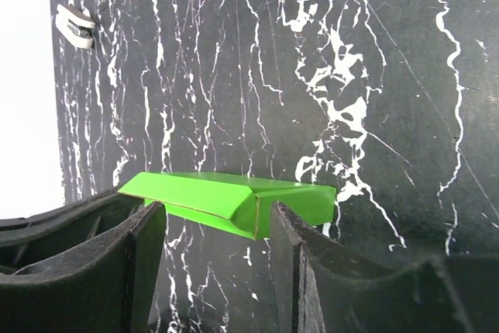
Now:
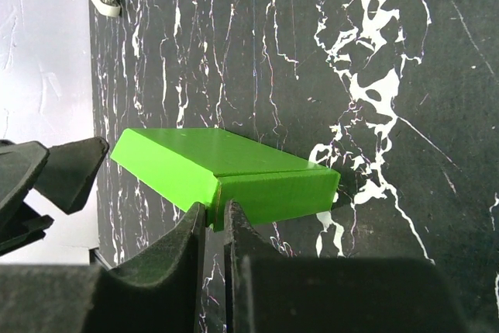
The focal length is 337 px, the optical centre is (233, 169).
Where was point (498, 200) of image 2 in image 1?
[442, 187]
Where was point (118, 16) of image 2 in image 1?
[91, 48]
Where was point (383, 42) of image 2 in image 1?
[352, 77]
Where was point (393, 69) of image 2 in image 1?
[361, 97]
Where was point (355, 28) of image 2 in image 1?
[329, 66]
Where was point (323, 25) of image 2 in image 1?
[302, 63]
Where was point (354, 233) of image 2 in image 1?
[339, 225]
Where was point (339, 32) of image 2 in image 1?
[316, 68]
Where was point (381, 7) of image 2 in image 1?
[348, 51]
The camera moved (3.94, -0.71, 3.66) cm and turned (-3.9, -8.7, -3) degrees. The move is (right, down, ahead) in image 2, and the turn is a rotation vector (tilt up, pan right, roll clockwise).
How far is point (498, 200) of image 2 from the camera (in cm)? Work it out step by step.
Match in image 1: (442, 187)
Lens distortion: small
With the camera's turn undone = (442, 187) rotated by (3.9, 8.7, 3) degrees = (519, 178)
Shift in y = 178 − 200 = -22 px
Pixels from centre = 178 − 169 = 9 px
Depth = (focal length × move down − pixels from centre × move ahead) / shift = (337 × (-0.71) − 9 × 3.66) / (-22) = (-239.27 − 32.94) / (-22) = -272.21 / (-22) = 12.4 cm
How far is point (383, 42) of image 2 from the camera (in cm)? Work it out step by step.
Match in image 1: (352, 77)
Lens distortion: small
With the camera's turn undone = (352, 77) rotated by (3.9, 8.7, 3) degrees = (423, 53)
Shift in x = 423 − 383 = 40 px
Pixels from centre = 423 − 233 = 190 px
Depth = (focal length × move right − pixels from centre × move ahead) / shift = (337 × 3.94 − 190 × 3.66) / 40 = (1327.78 − 695.4) / 40 = 632.38 / 40 = 15.8 cm
